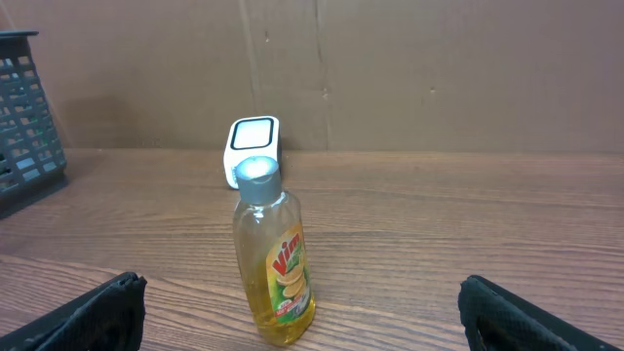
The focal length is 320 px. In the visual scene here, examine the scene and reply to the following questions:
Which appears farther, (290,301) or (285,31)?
(285,31)

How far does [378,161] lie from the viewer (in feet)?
1.900

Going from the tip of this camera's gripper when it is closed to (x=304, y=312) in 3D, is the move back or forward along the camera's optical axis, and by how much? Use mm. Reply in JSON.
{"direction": "forward", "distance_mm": 176}

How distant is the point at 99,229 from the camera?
1.540ft

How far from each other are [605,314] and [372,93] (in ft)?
1.403

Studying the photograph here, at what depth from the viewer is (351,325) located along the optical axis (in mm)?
284

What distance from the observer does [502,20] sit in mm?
470

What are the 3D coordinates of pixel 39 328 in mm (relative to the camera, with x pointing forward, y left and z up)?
(61, 52, -30)

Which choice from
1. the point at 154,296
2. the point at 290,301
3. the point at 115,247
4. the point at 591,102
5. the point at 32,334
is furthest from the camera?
the point at 591,102

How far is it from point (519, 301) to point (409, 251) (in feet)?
0.973

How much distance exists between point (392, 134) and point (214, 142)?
0.396 metres

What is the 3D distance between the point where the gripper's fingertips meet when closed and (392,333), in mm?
216

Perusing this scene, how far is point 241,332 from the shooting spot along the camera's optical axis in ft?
0.943

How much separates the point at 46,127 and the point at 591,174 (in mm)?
913

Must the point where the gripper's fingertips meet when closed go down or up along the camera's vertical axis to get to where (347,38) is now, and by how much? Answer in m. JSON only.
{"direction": "up", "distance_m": 0.268}

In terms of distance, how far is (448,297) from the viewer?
11.69 inches

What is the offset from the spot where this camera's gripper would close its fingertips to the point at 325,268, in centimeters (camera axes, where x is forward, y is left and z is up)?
(25.5, -1.8, -7.0)

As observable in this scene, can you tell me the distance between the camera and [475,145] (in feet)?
1.851

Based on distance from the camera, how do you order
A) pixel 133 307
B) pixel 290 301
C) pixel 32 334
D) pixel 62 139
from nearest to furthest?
1. pixel 32 334
2. pixel 133 307
3. pixel 290 301
4. pixel 62 139

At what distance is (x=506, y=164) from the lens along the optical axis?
1.697 ft

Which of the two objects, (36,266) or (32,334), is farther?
(36,266)

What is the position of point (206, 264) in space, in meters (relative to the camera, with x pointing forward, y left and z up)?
(0.376, 0.123, -0.108)

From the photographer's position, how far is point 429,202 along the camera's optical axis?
17.50 inches

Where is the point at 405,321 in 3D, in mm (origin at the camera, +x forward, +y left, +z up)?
(281, -86, -131)

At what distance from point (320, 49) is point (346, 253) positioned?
0.371 m

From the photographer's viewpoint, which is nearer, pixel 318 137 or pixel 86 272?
pixel 86 272

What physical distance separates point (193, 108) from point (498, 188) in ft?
1.986
